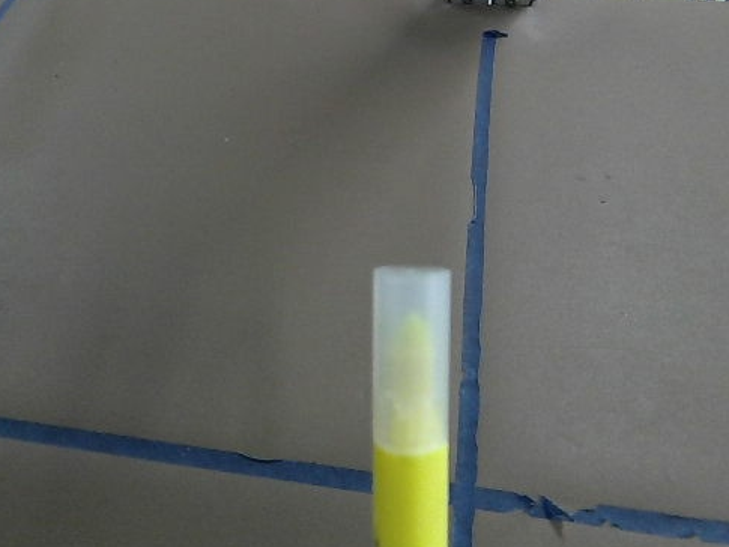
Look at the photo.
Query: What is the depth value of point (702, 2)?
Result: 52.7 cm
Query: What's the depth of point (412, 281) in this frame?
Result: 11.9 cm
Query: Point (601, 32) or point (358, 432), farther from camera?
Result: point (601, 32)
Query: depth from camera for point (415, 29)
Result: 52.2 cm
